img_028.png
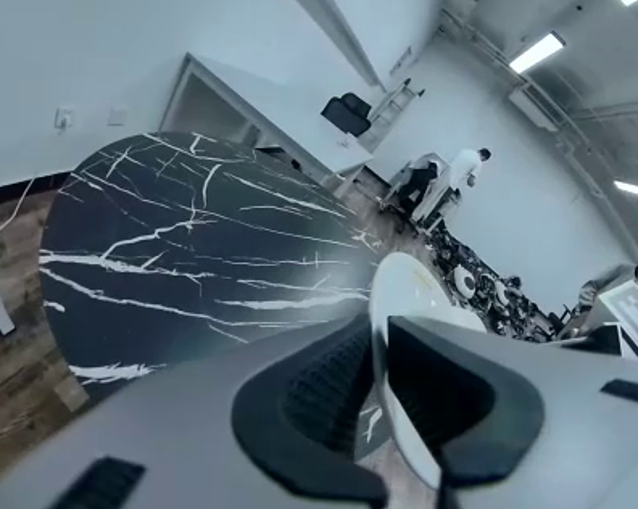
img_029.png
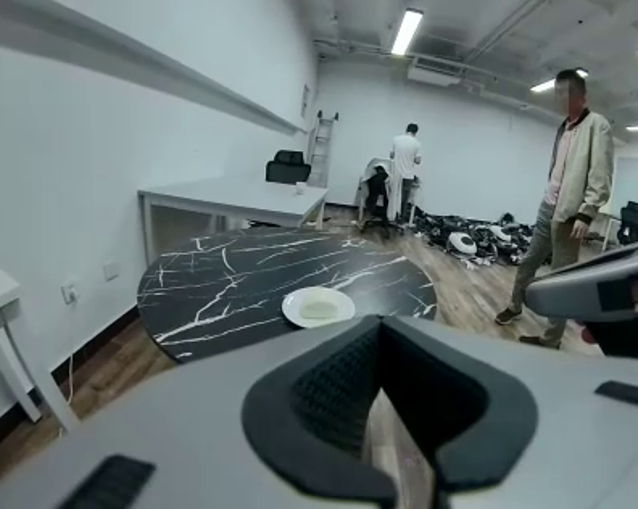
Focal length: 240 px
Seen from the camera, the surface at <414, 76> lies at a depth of 3.44m.
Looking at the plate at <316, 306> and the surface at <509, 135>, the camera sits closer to the plate at <316, 306>.
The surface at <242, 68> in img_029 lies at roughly 1.69m from the camera.
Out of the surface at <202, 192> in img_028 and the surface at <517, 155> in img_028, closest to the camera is the surface at <202, 192> in img_028.
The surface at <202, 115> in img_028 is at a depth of 1.30m.
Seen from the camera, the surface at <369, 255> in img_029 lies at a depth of 0.84m.
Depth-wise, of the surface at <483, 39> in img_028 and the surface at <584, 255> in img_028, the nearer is the surface at <483, 39> in img_028.
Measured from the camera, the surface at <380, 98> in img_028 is 3.54m away.
